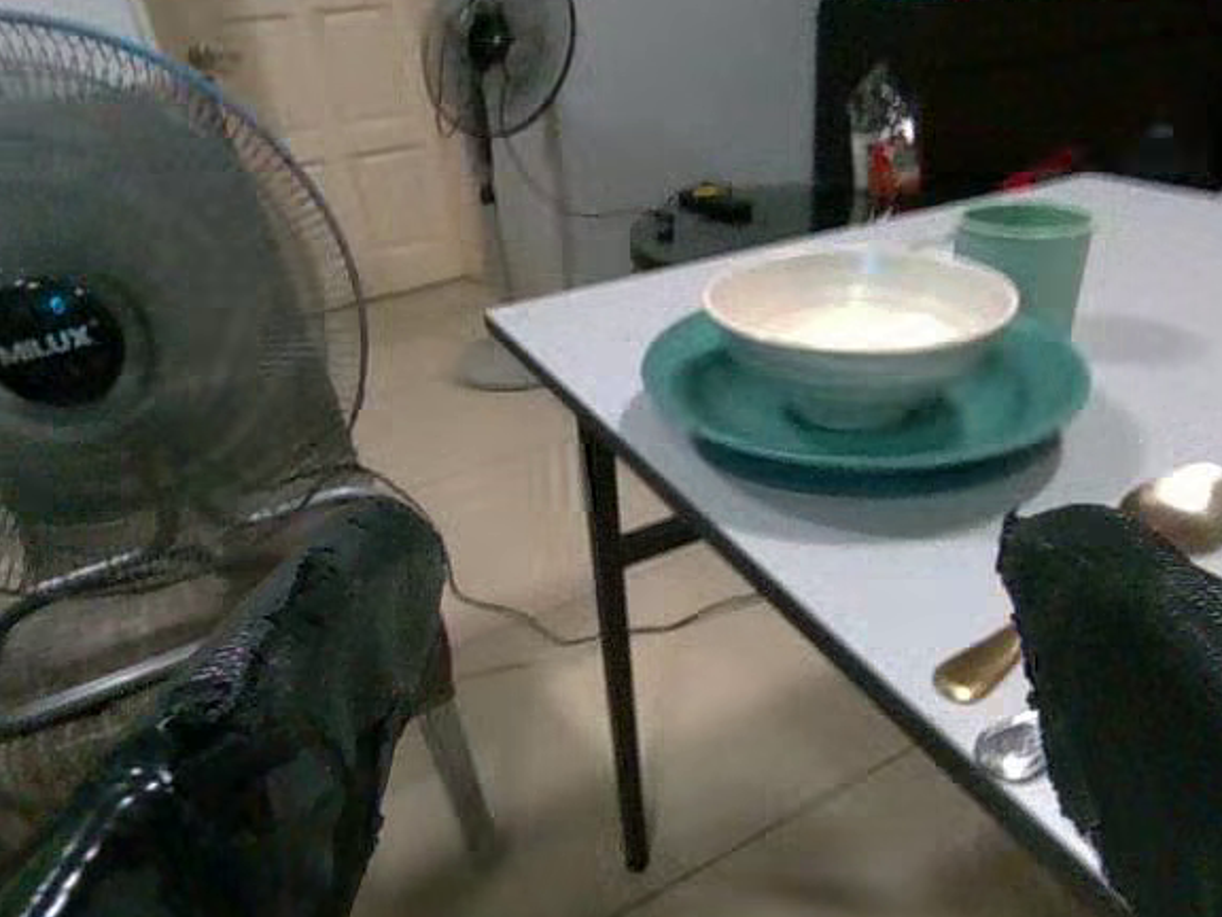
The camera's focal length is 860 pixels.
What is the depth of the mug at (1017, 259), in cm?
48.1
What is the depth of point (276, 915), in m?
0.07
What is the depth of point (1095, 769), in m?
0.08
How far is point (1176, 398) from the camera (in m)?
0.47
